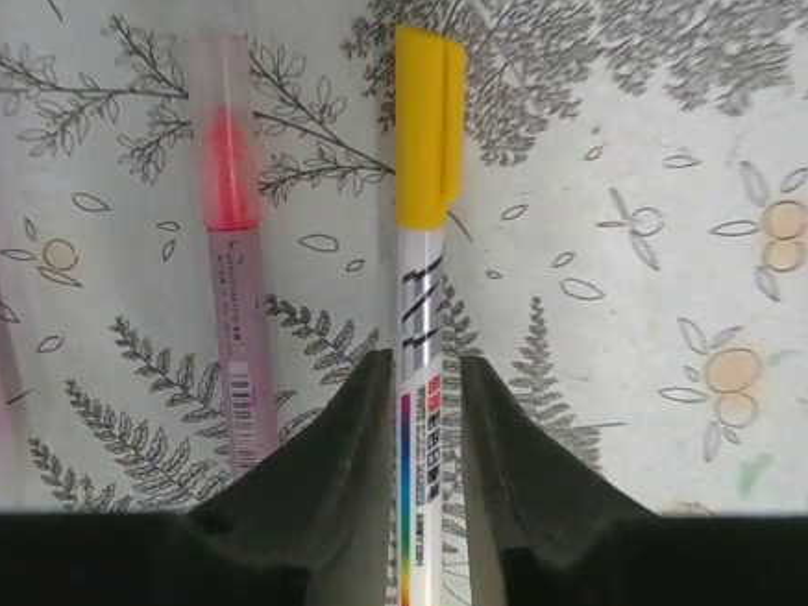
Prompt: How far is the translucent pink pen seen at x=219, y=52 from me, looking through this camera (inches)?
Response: 6.5 in

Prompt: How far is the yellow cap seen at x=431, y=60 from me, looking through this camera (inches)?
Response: 6.3 in

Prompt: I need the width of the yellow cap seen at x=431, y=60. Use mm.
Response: 14 mm

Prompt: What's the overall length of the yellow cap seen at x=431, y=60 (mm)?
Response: 40 mm

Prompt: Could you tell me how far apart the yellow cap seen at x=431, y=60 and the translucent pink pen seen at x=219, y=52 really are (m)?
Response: 0.045 m

